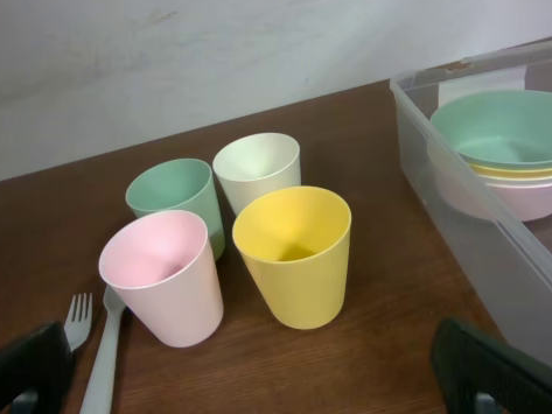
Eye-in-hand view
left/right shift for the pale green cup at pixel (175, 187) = Left: 8 centimeters
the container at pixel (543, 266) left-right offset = Right: 13 centimeters
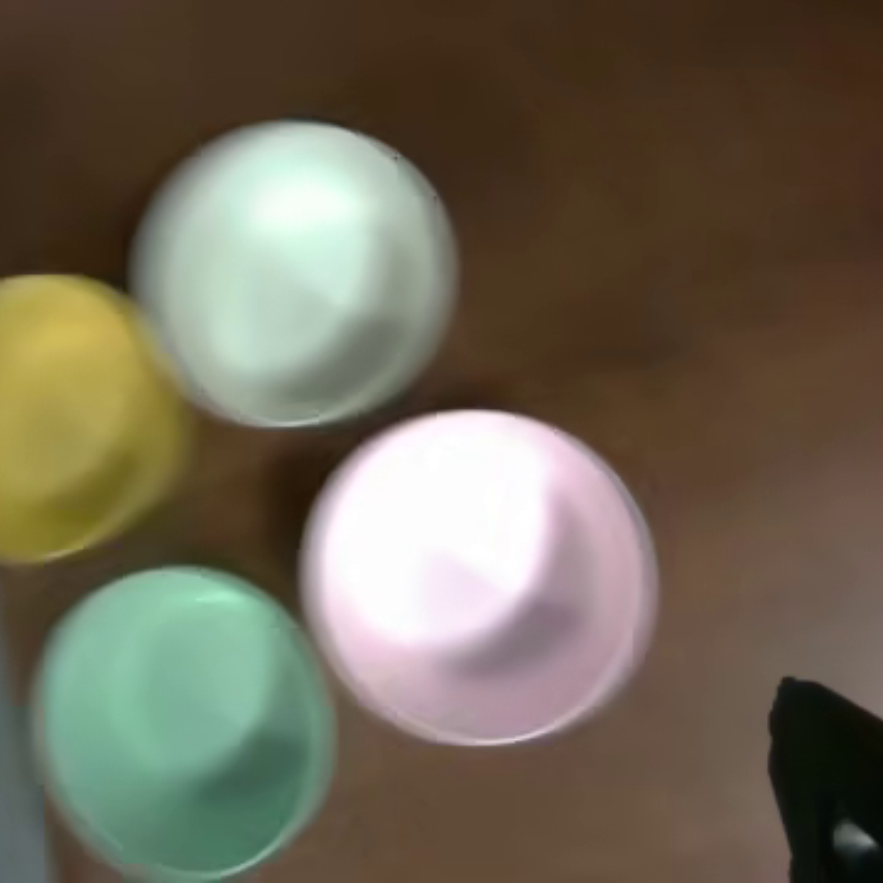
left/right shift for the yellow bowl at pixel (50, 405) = Left: 14 centimeters
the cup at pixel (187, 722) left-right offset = Left: 7 centimeters
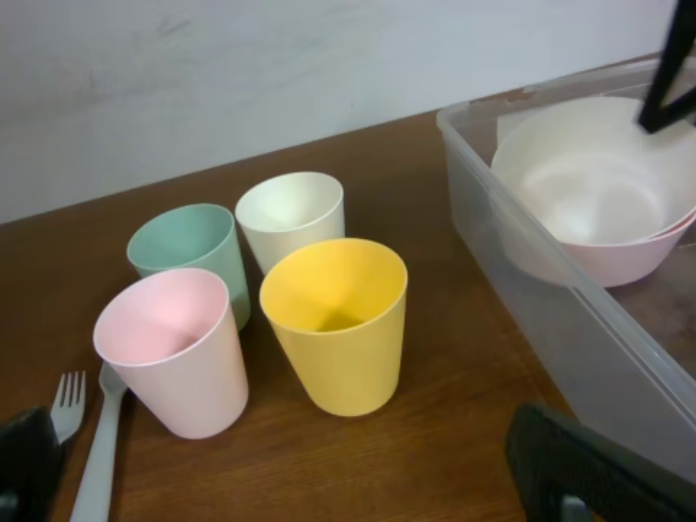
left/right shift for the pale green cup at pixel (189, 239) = Left: 8 centimeters
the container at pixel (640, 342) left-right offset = Right: 13 centimeters
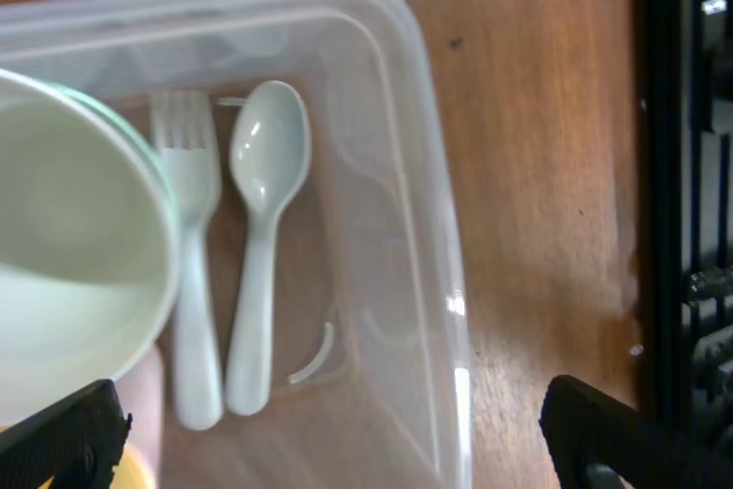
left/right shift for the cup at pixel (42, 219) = Left: 12 centimeters
